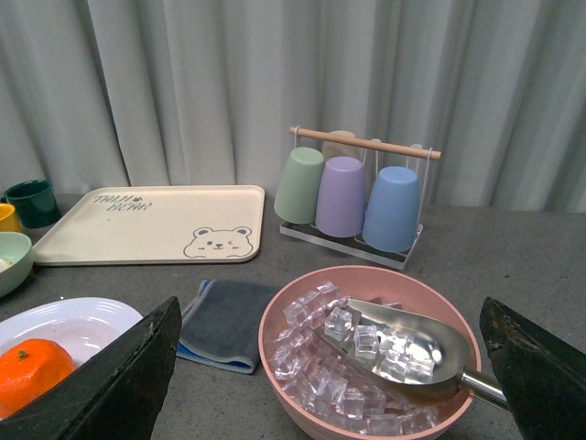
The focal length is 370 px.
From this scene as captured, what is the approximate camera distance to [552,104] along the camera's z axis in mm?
671

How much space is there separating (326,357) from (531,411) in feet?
1.007

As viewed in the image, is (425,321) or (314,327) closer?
(425,321)

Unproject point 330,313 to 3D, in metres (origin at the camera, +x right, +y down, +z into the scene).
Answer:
(0.040, 0.098, 0.400)

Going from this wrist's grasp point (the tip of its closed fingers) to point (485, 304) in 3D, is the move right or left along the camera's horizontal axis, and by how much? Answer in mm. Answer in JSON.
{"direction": "right", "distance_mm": 45}

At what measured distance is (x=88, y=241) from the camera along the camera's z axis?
2.115 ft

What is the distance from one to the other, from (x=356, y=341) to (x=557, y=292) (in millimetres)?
374

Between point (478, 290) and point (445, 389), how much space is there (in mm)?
307

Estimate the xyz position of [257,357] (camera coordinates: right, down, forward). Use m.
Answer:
(-0.041, 0.152, 0.414)

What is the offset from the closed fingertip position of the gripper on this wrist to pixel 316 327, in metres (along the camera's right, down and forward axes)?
(0.017, 0.088, 0.289)

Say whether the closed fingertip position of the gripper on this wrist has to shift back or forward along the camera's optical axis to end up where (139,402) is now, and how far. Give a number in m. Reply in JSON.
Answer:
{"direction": "back", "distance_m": 0.022}

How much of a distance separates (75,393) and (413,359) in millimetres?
316

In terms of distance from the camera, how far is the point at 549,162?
0.703 meters

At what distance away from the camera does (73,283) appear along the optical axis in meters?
0.555

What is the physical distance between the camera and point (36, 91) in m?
0.712

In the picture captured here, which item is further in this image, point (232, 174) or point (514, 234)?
point (232, 174)

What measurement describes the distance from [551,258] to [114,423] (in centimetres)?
71.4

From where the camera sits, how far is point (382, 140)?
0.759 m

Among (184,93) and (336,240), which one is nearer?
(336,240)

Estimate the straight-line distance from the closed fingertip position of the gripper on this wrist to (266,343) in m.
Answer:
0.266

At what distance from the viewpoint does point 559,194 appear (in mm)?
753

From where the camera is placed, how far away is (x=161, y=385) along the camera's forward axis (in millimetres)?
88

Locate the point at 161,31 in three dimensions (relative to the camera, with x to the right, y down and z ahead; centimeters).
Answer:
(-23.7, -34.6, 64.9)

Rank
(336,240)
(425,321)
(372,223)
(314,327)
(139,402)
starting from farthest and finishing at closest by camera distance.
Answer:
(336,240), (372,223), (314,327), (425,321), (139,402)

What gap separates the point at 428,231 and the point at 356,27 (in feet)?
1.266

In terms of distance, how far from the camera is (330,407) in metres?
0.314

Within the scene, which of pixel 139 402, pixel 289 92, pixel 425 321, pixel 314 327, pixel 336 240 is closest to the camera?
pixel 139 402
